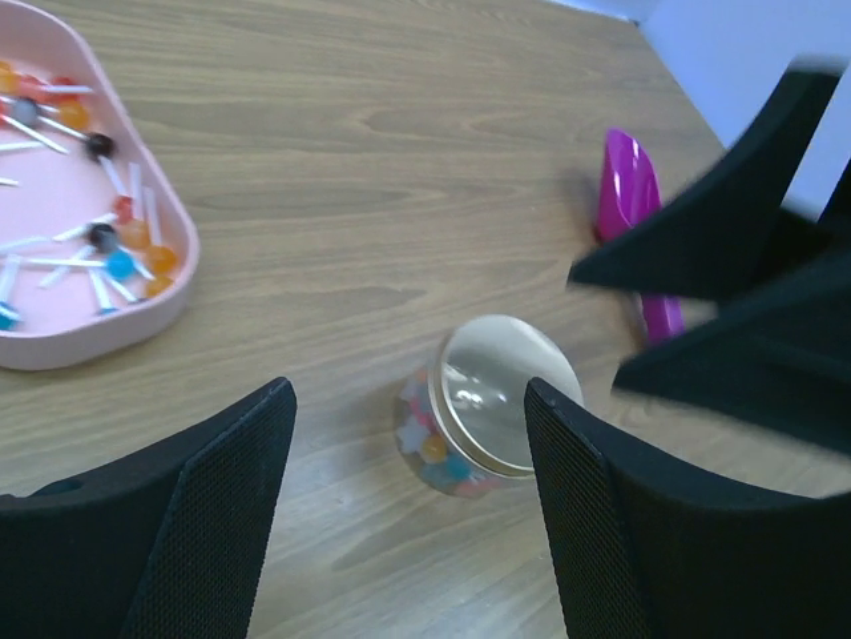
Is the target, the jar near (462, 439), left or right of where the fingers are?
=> Right, no doubt.
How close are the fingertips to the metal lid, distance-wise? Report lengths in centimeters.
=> The gap is 11.6 cm.
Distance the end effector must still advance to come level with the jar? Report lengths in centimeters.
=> Estimated 3.1 cm.
